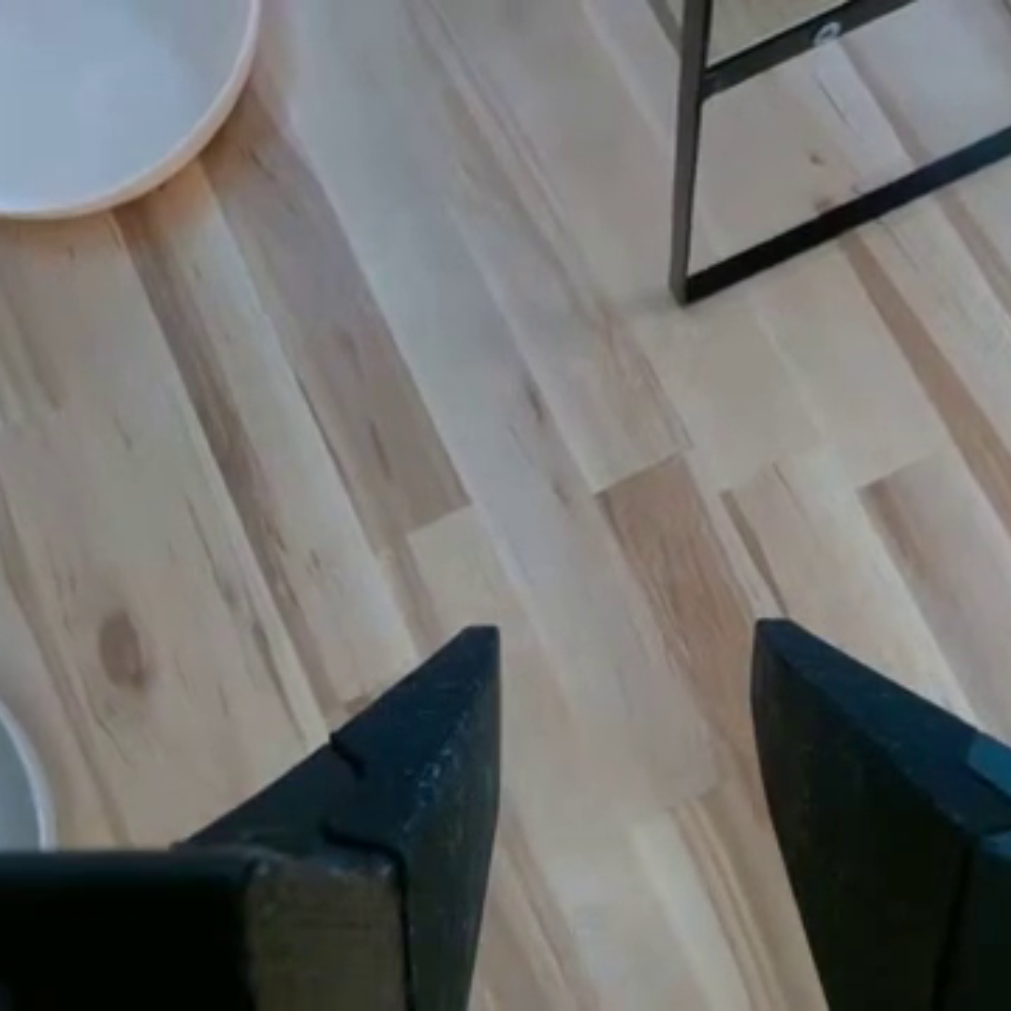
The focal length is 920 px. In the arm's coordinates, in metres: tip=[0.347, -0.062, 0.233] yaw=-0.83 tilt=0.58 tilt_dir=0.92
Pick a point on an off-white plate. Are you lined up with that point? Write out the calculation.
Off-white plate: pixel (37, 102)
Spot straight below the gripper: (650, 687)
Gap right in the picture ≈ -0.269 m
Gap up in the picture ≈ 0.258 m
Picture right, in the arm's axes = (cos(yaw), sin(yaw)) = (cos(-0.83), sin(-0.83)) = (0.675, -0.738)
Picture up, in the arm's axes = (-sin(yaw), cos(yaw)) = (0.738, 0.675)
Move = gap right × picture right + gap up × picture up = -0.269 × (0.675, -0.738) + 0.258 × (0.738, 0.675) = (0.009, 0.373) m
Target = tip + move = (0.347, -0.062) + (0.009, 0.373) = (0.356, 0.311) m
Length of the move = √(0.009² + 0.373²) = 0.373 m
Lined up (within 0.02 m)? 0.373 ≥ 0.02, so no
